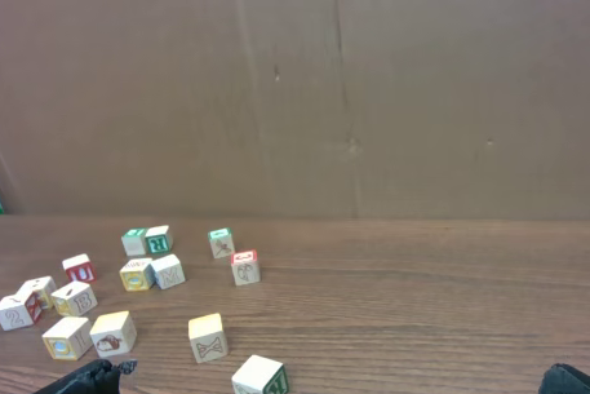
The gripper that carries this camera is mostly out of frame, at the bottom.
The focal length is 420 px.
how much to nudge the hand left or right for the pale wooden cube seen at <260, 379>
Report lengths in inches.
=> left: 2.5 in
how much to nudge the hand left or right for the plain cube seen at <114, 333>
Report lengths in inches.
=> left: 8.7 in
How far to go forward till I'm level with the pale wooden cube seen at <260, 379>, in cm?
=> approx. 17.1 cm
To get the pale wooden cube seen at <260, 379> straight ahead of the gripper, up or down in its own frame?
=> down
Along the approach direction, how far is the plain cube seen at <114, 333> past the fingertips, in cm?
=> approx. 25.0 cm
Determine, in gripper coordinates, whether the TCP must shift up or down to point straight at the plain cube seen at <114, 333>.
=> down
